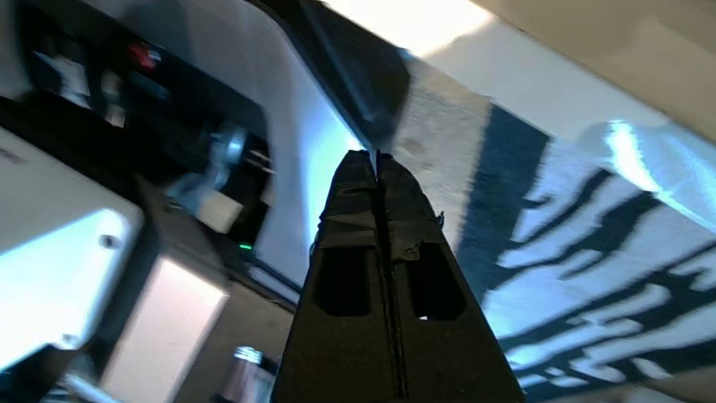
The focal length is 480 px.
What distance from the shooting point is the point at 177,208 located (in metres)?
0.35

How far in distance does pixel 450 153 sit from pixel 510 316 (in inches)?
16.80

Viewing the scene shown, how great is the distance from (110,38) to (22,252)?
0.779ft

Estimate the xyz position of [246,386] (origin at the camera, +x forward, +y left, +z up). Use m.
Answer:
(0.343, 0.081, -0.134)

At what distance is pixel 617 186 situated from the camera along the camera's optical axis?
0.63 meters

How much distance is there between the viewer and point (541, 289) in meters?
0.84

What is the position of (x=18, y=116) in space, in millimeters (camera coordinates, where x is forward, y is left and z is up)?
(338, 254, 64)

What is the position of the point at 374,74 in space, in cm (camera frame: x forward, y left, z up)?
(41.0, -1.3, 10.9)

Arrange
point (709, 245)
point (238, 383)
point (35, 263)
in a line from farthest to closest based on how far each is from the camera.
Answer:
point (709, 245), point (238, 383), point (35, 263)

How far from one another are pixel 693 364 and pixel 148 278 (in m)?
0.91

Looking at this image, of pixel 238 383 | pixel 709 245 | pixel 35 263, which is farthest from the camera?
pixel 709 245

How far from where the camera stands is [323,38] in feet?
1.15

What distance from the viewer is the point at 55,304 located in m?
0.31

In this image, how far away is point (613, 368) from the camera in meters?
0.94

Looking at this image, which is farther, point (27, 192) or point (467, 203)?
point (467, 203)

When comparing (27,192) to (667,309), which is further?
(667,309)

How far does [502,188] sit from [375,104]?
35.5 cm

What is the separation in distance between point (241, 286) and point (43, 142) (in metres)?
0.18

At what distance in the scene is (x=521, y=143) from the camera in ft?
2.06

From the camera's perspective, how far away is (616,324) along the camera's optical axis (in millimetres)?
836

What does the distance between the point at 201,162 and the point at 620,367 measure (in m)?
0.86

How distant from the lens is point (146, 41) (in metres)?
0.39

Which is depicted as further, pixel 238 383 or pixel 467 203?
pixel 467 203
